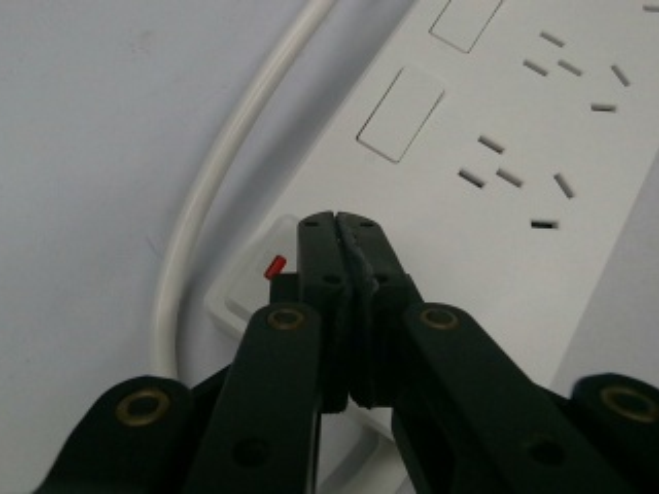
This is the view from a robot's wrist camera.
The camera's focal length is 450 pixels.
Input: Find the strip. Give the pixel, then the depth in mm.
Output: x=505, y=124, 131 mm
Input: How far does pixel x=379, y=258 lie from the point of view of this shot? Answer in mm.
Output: 86 mm.
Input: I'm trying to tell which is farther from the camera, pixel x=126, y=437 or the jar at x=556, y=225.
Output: This image doesn't seem to have a jar in it.
